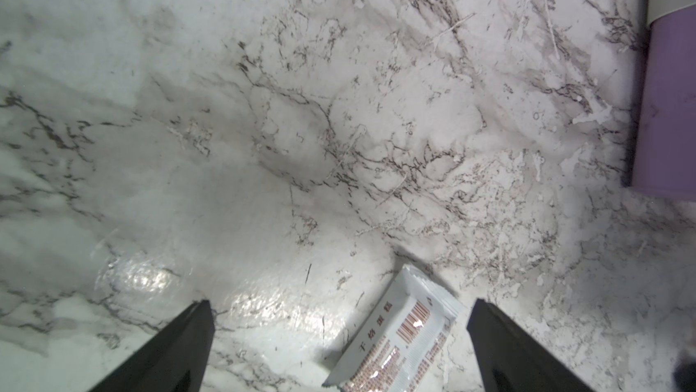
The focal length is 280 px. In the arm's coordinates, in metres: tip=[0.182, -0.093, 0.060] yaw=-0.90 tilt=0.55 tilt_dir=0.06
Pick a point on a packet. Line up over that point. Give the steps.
Packet: pixel (387, 359)
Where the gripper would land: (303, 258)
Gap right in the picture ≈ 0.041 m
Gap up in the picture ≈ -0.050 m
Picture right, in the arm's axes = (cos(yaw), sin(yaw)) = (cos(-0.90), sin(-0.90)) = (0.622, -0.783)
Picture up, in the arm's axes = (-sin(yaw), cos(yaw)) = (0.783, 0.622)
Move = gap right × picture right + gap up × picture up = 0.041 × (0.622, -0.783) + (-0.050) × (0.783, 0.622) = (-0.014, -0.063) m
Target = tip + move = (0.182, -0.093) + (-0.014, -0.063) = (0.168, -0.156) m
Distance to move = √((-0.014)² + (-0.063)²) = 0.065 m
Lined up to begin with (within 0.02 m)? 0.065 ≥ 0.02, so no
